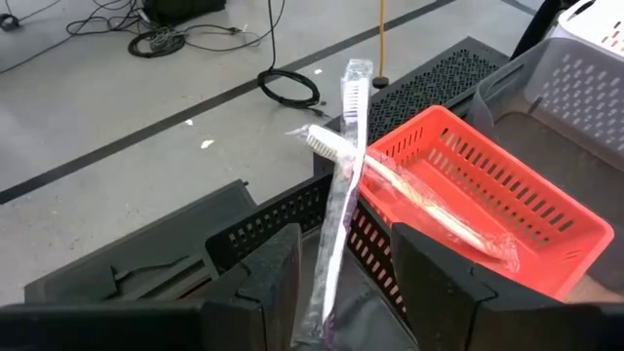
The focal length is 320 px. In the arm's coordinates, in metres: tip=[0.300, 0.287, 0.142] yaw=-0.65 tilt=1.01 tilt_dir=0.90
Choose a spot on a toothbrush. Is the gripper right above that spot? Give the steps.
Toothbrush: at (330, 145)
Where the gripper would land: (327, 320)
Offset right in the picture ~ 0.003 m
Offset up in the picture ~ 0.104 m
Picture right, in the arm's axes = (cos(yaw), sin(yaw)) = (cos(-0.65), sin(-0.65)) = (0.796, -0.605)
Picture up, in the arm's axes = (-sin(yaw), cos(yaw)) = (0.605, 0.796)
Move = offset right * picture right + offset up * picture up = 0.003 * (0.796, -0.605) + 0.104 * (0.605, 0.796) = (0.065, 0.081) m
New position = tip + move = (0.300, 0.287) + (0.065, 0.081) = (0.365, 0.368) m
Length of the move = sqrt(0.065**2 + 0.081**2) = 0.104 m
Lined up (within 0.02 m)? 0.104 >= 0.02, so no
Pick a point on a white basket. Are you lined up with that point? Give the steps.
White basket: at (577, 25)
Where the gripper would land: (327, 320)
Offset right in the picture ~ 0.237 m
Offset up in the picture ~ 0.239 m
Picture right, in the arm's axes = (cos(yaw), sin(yaw)) = (cos(-0.65), sin(-0.65)) = (0.796, -0.605)
Picture up, in the arm's axes = (-sin(yaw), cos(yaw)) = (0.605, 0.796)
Move = offset right * picture right + offset up * picture up = 0.237 * (0.796, -0.605) + 0.239 * (0.605, 0.796) = (0.333, 0.047) m
New position = tip + move = (0.300, 0.287) + (0.333, 0.047) = (0.633, 0.334) m
Length of the move = sqrt(0.333**2 + 0.047**2) = 0.336 m
Lined up (within 0.02 m)? 0.336 >= 0.02, so no
